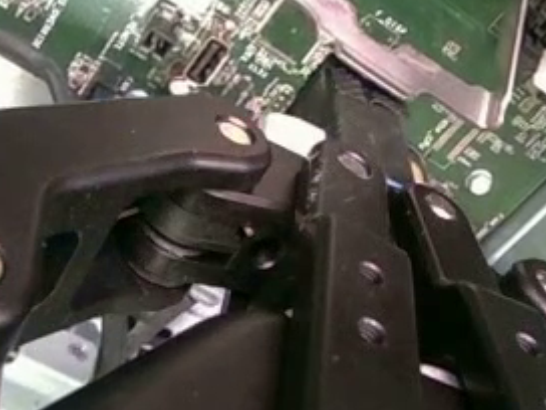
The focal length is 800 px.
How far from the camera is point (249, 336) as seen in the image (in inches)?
3.32

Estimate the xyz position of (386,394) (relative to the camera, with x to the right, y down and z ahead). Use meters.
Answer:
(0.011, 0.018, 0.076)

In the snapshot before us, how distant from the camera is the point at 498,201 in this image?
0.24 meters

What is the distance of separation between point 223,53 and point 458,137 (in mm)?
72

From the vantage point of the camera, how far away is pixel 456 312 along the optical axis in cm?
10.0

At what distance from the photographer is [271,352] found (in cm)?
8.4

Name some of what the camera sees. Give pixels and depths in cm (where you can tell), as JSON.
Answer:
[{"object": "closed cpu cover", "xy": [388, 57]}, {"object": "locking lever", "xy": [518, 49], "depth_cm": 19.8}]

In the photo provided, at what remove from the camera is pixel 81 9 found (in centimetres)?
20.3

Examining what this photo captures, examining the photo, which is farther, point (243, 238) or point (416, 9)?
point (416, 9)

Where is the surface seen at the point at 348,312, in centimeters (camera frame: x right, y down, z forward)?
(0.8, 1.1, 8.4)

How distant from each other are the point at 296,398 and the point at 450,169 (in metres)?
0.17

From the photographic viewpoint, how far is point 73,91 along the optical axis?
0.708 feet

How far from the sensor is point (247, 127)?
120 millimetres

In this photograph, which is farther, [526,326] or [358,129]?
[358,129]

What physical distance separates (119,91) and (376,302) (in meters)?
0.14

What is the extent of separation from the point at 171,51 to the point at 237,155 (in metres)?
0.10

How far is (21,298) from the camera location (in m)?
0.07

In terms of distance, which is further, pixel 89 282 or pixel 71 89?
pixel 71 89
